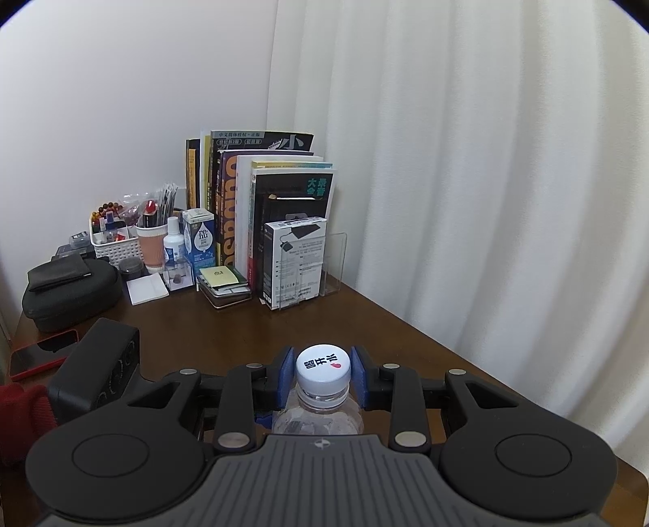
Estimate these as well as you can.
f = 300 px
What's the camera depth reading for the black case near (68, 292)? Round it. 39 cm.
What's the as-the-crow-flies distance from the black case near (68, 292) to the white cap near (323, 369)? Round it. 51 cm.
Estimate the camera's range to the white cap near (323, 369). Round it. 13 cm.
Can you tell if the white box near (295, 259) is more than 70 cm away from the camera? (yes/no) No.
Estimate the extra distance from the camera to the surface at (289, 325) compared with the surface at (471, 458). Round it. 44 cm.
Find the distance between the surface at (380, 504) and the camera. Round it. 4 cm.
